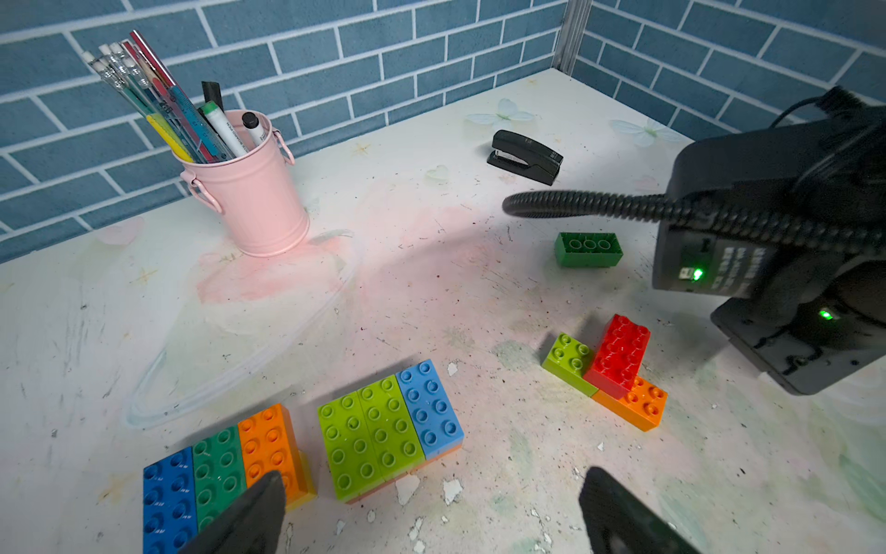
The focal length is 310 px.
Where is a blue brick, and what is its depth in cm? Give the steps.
Location: (435, 420)
Edge pixels: (411, 417), (449, 401)
Size in pixels = √((449 - 411)² + (417 - 401)²) = 41 px
Actual size ≈ 3.0 cm
Distance from the camera = focal length · actual size / size in pixels = 310 · 3.0 / 41 = 22.7 cm
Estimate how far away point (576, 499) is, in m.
0.238
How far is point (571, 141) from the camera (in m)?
0.499
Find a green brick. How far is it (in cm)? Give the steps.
Location: (570, 356)
Edge pixels: (566, 382), (588, 347)
Size in pixels = √((588 - 566)² + (382 - 347)²) = 41 px
Actual size ≈ 3.6 cm
Distance from the camera = focal length · actual size / size in pixels = 310 · 3.6 / 41 = 27.2 cm
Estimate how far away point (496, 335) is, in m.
0.312
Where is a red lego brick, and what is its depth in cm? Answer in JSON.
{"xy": [610, 374], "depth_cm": 25.1}
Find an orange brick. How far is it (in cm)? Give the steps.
Location: (638, 408)
Edge pixels: (621, 417), (644, 380)
Size in pixels = √((644 - 621)² + (417 - 380)²) = 44 px
Actual size ≈ 3.5 cm
Distance from the camera = focal length · actual size / size in pixels = 310 · 3.5 / 44 = 24.7 cm
